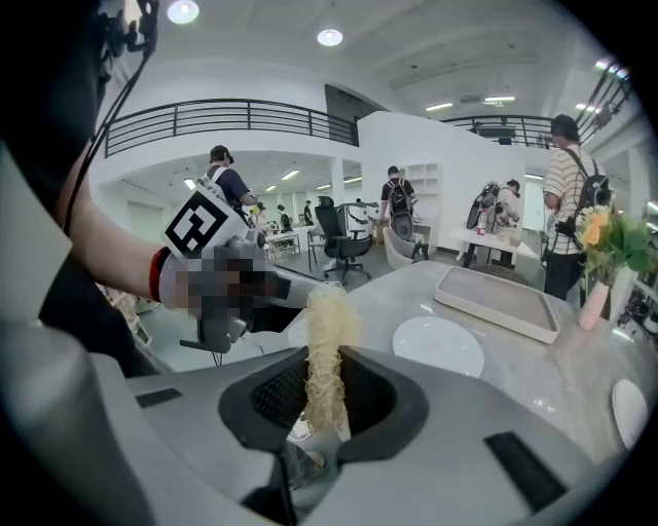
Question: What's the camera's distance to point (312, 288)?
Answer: about 14.7 cm

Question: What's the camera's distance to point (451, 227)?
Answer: about 275.1 cm

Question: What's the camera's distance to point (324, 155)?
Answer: about 354.4 cm

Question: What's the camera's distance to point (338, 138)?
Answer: about 370.4 cm

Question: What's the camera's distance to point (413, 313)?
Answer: about 31.0 cm

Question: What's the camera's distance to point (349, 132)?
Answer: about 380.0 cm

